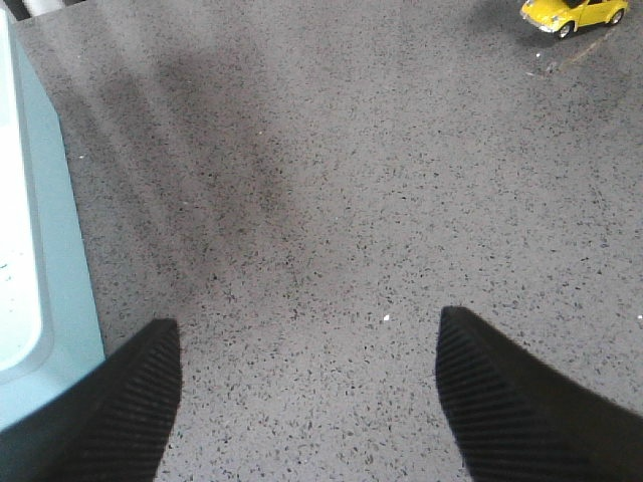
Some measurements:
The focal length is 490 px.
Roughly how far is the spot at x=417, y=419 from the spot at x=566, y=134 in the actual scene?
25.4 cm
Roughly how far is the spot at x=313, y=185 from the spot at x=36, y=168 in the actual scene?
19.1 cm
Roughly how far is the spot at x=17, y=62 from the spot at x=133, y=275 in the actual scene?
18.6 cm
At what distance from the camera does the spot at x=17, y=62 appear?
37.5 cm
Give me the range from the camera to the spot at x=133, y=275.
35.6 cm
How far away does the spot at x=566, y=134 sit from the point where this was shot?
39.4 cm
